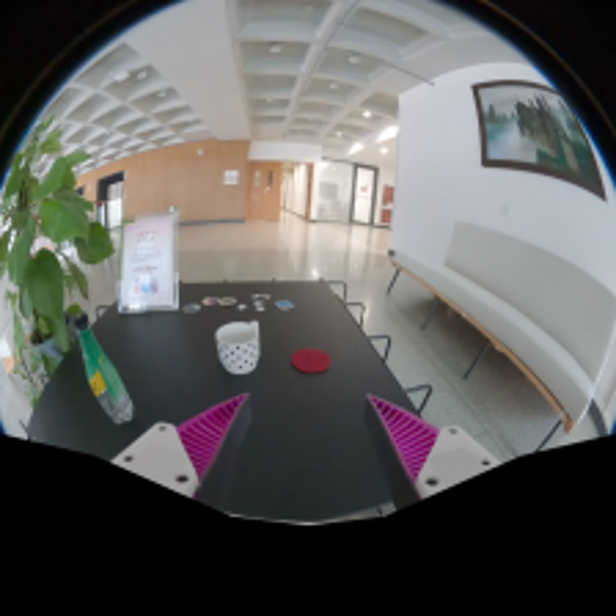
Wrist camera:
- white sign stand visible: 1
- the dark table located at (290, 441) distance from viewpoint: 339 millimetres
- which farther pixel (455, 185) vs pixel (136, 416): pixel (455, 185)
- pixel (182, 345) camera range: 544 millimetres
- the small red disc depth: 539 millimetres
